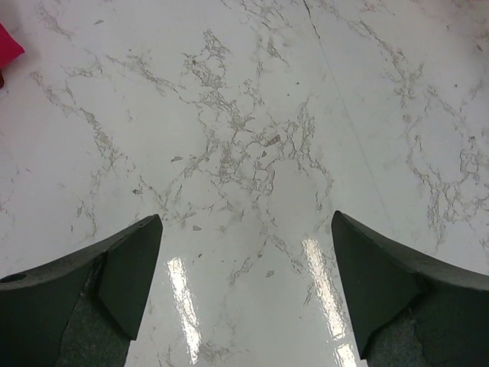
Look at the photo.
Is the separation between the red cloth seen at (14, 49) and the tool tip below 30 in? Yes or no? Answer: yes
